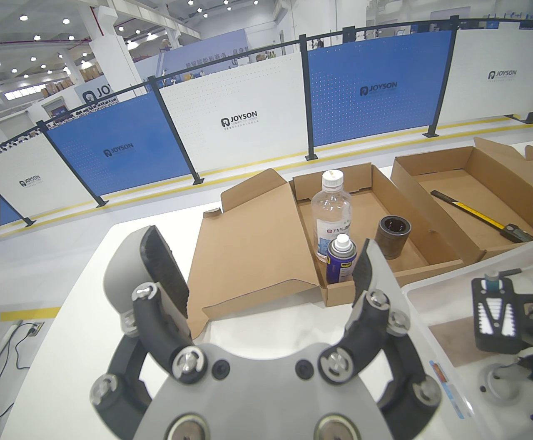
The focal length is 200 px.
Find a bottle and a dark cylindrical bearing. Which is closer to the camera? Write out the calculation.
Bottle: at (332, 203), depth ≈ 30.7 cm
Dark cylindrical bearing: at (393, 228), depth ≈ 35.8 cm
Depths: 30.7 < 35.8
Closer: bottle
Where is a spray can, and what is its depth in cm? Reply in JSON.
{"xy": [341, 249], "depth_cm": 29.3}
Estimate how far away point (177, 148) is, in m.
2.300
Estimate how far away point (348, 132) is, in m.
2.281
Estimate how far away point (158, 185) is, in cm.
261.8
